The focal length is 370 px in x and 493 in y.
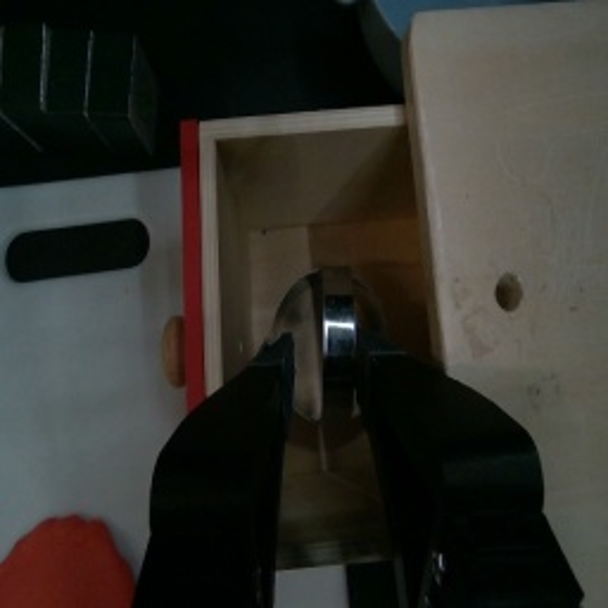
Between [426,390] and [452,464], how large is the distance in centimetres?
2.2

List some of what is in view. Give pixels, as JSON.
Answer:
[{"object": "open drawer", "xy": [267, 238]}, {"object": "cutter", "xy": [326, 309]}, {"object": "wooden box", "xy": [511, 143]}, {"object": "white board", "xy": [72, 333]}]

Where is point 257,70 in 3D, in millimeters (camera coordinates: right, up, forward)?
(-30, 114, 240)

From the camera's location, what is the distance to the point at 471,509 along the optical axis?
0.07 m

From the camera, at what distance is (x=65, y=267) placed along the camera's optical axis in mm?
216

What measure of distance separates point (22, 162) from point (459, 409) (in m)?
0.26

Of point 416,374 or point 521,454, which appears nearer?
point 521,454

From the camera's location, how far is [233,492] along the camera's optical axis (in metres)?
0.07

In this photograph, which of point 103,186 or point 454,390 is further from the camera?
point 103,186

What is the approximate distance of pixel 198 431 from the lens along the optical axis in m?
0.08

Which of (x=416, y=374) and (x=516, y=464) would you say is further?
(x=416, y=374)

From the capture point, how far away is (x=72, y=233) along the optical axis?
218mm

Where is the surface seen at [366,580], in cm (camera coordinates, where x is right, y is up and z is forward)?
(3.5, -11.4, 20.3)

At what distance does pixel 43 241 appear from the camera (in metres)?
0.22

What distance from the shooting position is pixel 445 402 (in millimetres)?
87

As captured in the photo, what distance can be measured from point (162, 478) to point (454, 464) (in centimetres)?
5.7

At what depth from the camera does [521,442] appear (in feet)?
0.24
